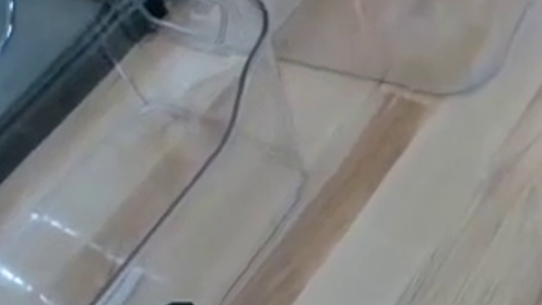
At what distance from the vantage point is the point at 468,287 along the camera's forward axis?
26.9 centimetres

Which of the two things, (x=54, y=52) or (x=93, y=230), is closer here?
(x=93, y=230)

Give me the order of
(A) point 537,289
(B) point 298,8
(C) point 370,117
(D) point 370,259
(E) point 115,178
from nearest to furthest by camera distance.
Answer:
(A) point 537,289, (D) point 370,259, (C) point 370,117, (E) point 115,178, (B) point 298,8

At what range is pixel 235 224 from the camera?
33.2 centimetres

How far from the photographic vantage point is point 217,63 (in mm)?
419

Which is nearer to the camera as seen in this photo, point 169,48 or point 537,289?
point 537,289

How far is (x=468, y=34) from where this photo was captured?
14.42 inches

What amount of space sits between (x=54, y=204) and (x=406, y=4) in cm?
25.8

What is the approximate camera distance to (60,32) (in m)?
0.441

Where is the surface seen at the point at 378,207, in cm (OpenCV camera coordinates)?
(5.7, 2.9, 31.1)

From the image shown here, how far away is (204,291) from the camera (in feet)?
1.022

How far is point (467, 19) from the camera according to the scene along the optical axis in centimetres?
37.4

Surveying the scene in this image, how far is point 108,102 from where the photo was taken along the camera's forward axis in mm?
428

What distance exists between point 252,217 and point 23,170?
0.574 ft

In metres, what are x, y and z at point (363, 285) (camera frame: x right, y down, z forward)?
(0.045, 0.065, 0.286)

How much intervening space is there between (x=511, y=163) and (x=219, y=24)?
9.15 inches

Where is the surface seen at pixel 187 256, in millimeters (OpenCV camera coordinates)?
(-45, 57, 328)

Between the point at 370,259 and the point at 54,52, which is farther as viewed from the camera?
the point at 54,52

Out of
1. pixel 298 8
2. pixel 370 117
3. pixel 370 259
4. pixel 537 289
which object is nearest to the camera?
pixel 537 289

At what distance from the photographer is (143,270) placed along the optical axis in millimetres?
331

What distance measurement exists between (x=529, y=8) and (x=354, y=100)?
12.1 centimetres

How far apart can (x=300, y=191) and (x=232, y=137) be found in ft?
0.211

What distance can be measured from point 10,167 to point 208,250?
0.169 m
